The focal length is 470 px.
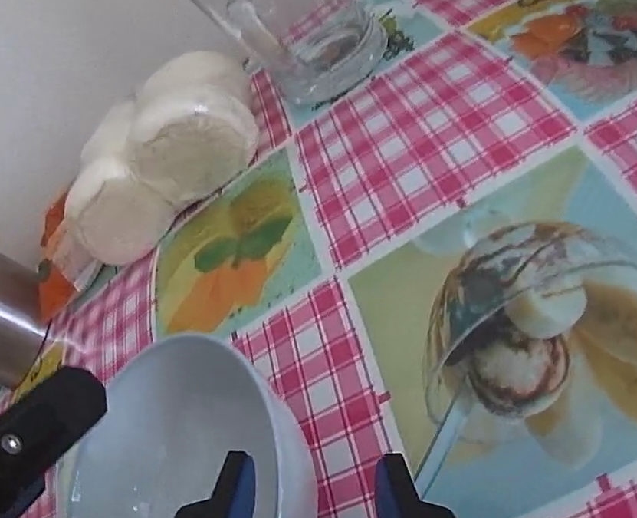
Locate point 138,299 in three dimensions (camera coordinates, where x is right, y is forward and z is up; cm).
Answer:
(-12.1, 29.9, -2.5)

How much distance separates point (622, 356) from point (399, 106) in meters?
0.170

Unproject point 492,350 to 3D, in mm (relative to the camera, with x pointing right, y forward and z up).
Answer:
(59, 149, -29)

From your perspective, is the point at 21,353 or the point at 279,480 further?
the point at 21,353

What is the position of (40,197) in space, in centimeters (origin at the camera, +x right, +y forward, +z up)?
(-33.7, 50.2, 8.8)

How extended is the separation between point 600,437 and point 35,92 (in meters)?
0.542

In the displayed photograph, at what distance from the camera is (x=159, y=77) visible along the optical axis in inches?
11.73

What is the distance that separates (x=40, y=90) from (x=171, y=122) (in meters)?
0.279

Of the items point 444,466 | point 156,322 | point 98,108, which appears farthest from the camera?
point 98,108

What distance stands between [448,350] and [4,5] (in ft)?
1.625

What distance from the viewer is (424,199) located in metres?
0.199

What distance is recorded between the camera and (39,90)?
0.417 meters

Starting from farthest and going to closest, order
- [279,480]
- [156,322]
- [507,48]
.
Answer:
[156,322], [507,48], [279,480]

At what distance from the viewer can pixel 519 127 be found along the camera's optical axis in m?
0.189

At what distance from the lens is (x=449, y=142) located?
20.7 centimetres

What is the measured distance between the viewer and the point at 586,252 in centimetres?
14.6

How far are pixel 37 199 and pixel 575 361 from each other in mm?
573

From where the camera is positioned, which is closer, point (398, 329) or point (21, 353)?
point (398, 329)

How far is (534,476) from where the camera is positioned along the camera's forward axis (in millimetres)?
119

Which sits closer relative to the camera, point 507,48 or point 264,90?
point 507,48

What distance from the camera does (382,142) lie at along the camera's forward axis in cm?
23.2

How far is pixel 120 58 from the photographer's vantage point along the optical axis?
1.393 ft
